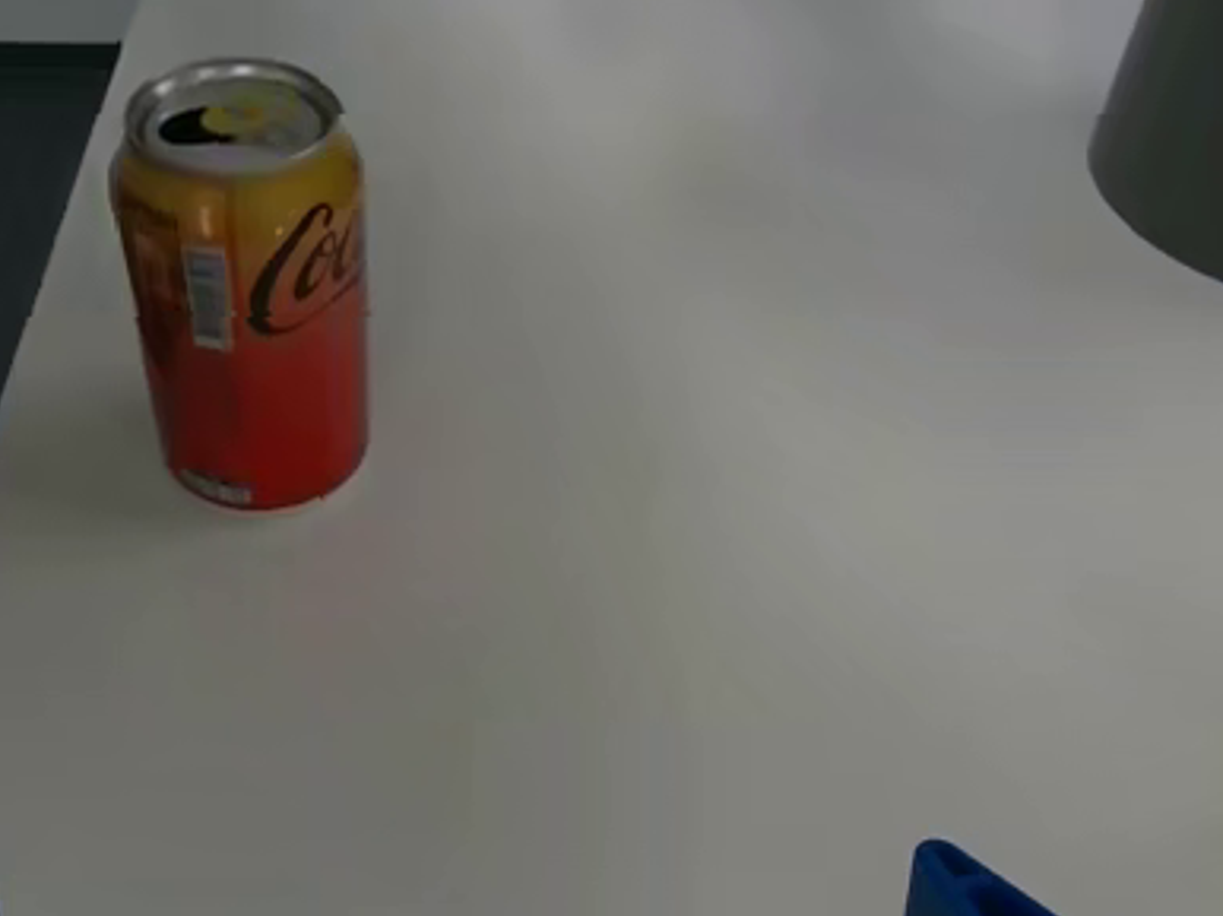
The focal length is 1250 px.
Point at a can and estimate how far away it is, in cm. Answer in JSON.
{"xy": [242, 236], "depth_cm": 30.3}
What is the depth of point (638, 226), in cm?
50.2
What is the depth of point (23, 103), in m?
1.943
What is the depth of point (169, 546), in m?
0.373
